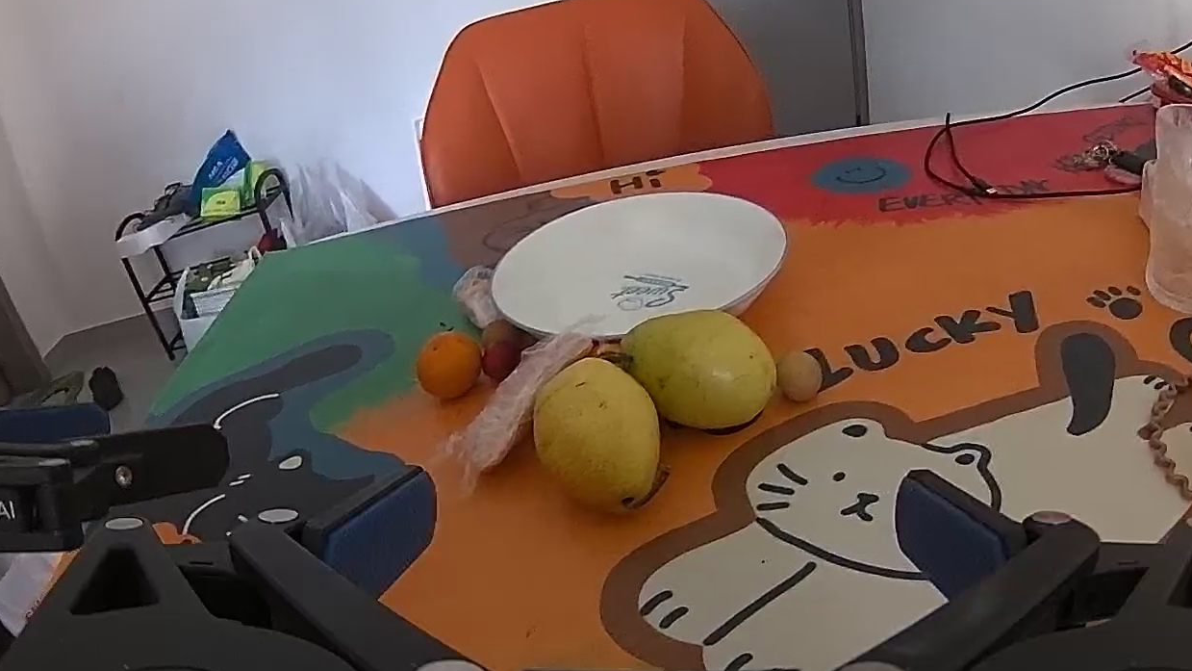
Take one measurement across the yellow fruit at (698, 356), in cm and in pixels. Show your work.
Actual size ≈ 6.0 cm
Edge pixels: (692, 312), (708, 429)
Size in pixels = √((708 − 692)² + (429 − 312)²) = 118 px
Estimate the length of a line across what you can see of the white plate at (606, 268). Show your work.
Actual size ≈ 20.4 cm
Edge pixels: (494, 294), (785, 234)
Size in pixels = √((785 − 494)² + (294 − 234)²) = 297 px
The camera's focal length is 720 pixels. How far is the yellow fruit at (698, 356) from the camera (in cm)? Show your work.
Distance = focal length × actual size ÷ size in pixels = 720 × 6.0 ÷ 118 = 36.6 cm
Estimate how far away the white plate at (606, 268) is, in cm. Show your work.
Distance = focal length × actual size ÷ size in pixels = 720 × 20.4 ÷ 297 = 49.5 cm
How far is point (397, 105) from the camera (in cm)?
203.9
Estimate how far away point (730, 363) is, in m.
0.354
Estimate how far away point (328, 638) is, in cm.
6.0
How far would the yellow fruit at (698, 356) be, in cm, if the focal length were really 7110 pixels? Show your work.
Distance = focal length × actual size ÷ size in pixels = 7110 × 6.0 ÷ 118 = 361.5 cm
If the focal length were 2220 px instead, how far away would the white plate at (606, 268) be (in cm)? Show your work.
Distance = focal length × actual size ÷ size in pixels = 2220 × 20.4 ÷ 297 = 152.5 cm
